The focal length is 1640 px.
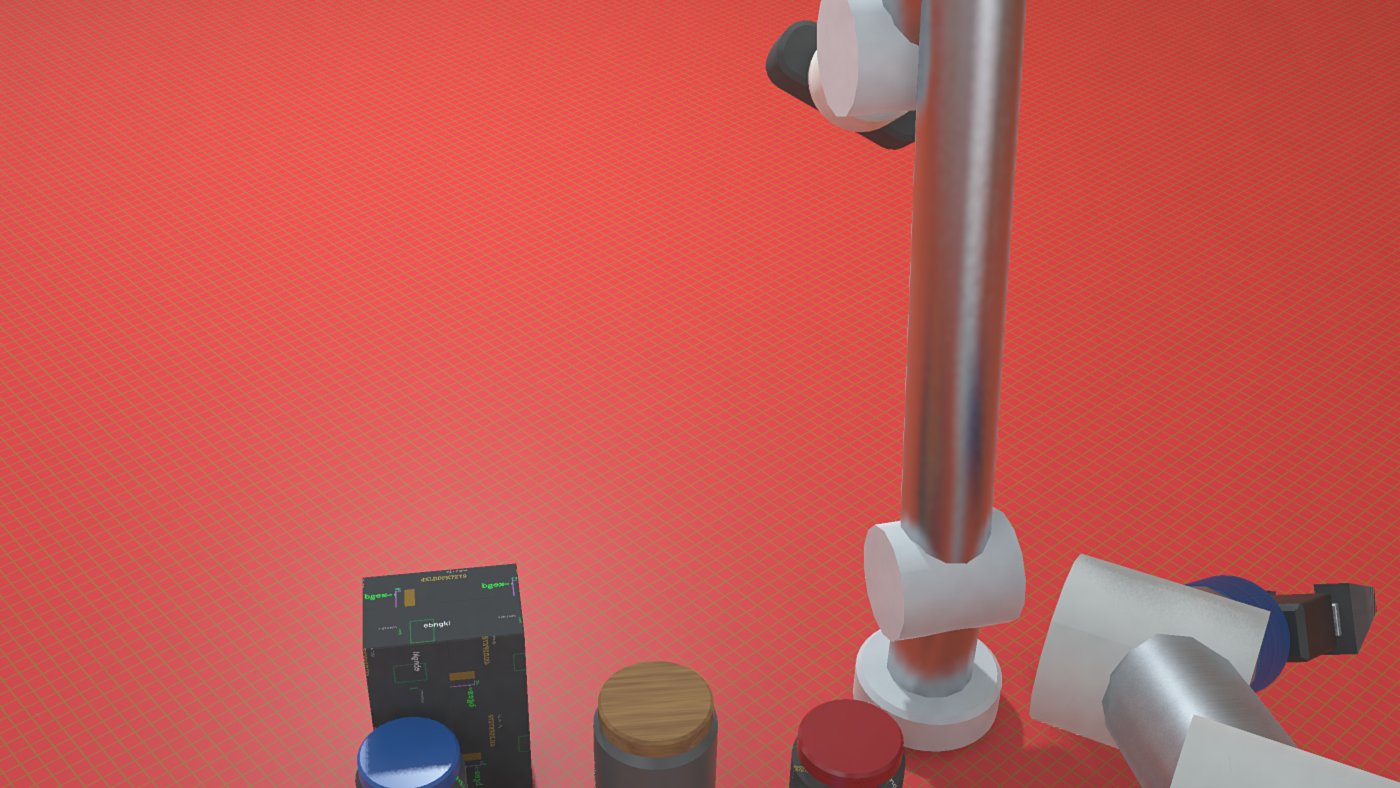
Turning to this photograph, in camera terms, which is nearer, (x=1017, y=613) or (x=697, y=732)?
(x=697, y=732)

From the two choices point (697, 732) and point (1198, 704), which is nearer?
point (1198, 704)

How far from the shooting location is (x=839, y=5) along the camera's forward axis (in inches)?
39.21

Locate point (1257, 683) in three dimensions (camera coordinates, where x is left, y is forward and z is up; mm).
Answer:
(-321, 943, -167)

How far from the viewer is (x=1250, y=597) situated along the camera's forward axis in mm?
958

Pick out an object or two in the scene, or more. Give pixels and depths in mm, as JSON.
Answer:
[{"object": "jar", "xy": [655, 729], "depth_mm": 1008}]

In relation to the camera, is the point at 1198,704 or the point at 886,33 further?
the point at 886,33

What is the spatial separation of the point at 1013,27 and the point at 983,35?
0.066 ft

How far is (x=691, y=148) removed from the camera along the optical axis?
1931mm

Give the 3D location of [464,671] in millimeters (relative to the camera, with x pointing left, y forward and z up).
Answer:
(149, 1037, -176)

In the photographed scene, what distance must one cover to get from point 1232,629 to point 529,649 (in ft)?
1.86

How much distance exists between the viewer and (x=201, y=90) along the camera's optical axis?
6.656ft

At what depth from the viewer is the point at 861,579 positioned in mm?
1317

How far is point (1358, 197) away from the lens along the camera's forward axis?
73.57 inches

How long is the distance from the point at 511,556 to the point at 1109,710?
0.60 metres

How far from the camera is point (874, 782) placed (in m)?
1.00

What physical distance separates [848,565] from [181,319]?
71.9 centimetres

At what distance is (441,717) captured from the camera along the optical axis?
1.06 m
